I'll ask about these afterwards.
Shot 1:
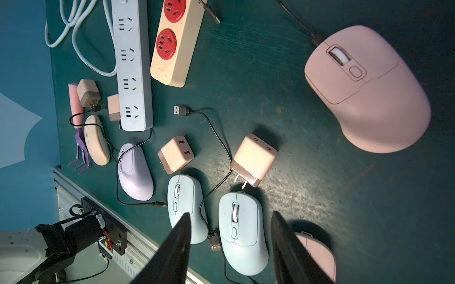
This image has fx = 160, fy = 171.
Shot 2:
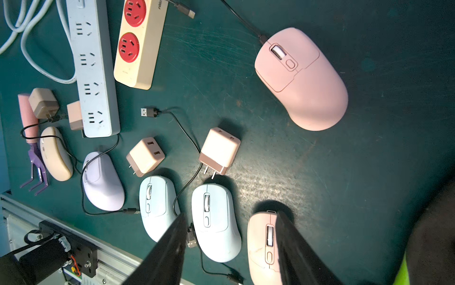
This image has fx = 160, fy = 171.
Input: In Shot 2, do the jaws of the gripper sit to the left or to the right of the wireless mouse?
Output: left
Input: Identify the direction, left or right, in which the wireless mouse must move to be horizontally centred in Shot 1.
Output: right
